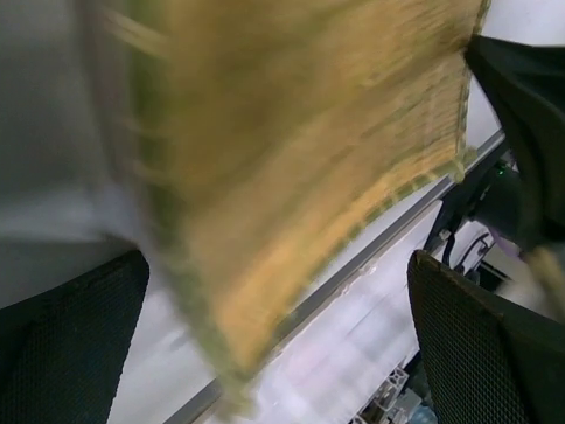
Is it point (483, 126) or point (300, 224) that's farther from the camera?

point (483, 126)

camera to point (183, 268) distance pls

roughly 163 millimeters

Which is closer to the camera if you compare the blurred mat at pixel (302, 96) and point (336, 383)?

the blurred mat at pixel (302, 96)

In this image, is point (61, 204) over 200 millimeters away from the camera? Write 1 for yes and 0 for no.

0

